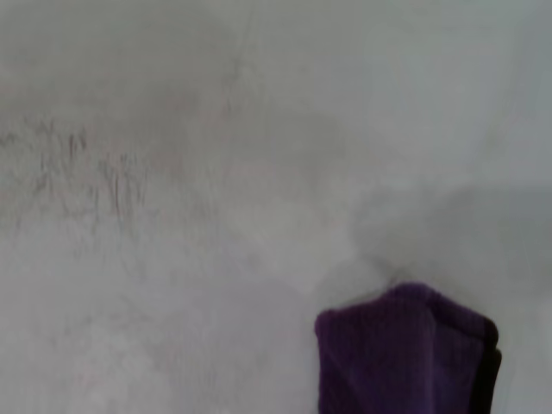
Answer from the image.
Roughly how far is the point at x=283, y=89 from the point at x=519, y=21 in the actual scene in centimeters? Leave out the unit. 14.8
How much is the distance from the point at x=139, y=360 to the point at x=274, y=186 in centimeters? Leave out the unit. 10.3
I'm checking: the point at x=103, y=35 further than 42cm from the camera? no
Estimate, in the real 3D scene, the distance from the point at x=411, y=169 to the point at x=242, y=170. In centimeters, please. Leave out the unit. 8.9
